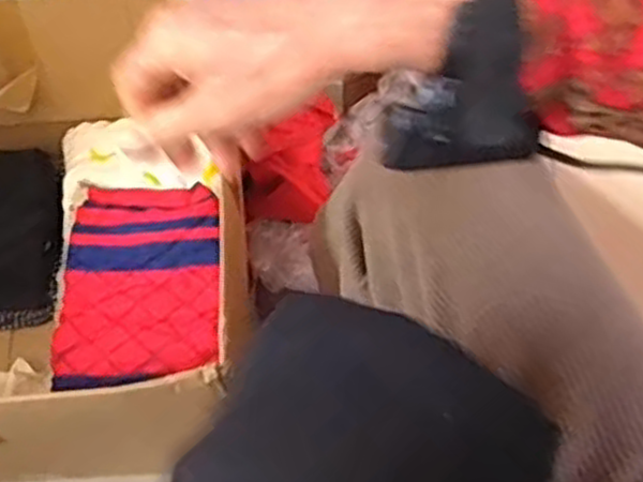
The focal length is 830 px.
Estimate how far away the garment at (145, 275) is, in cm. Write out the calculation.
Edge pixels: (135, 189), (135, 382)
Physical size ≈ 21.1 cm
Apparent size = 382 − 189 = 193 px
Depth = focal length × physical size / apparent size = 830 × 21.1 / 193 = 90.7 cm
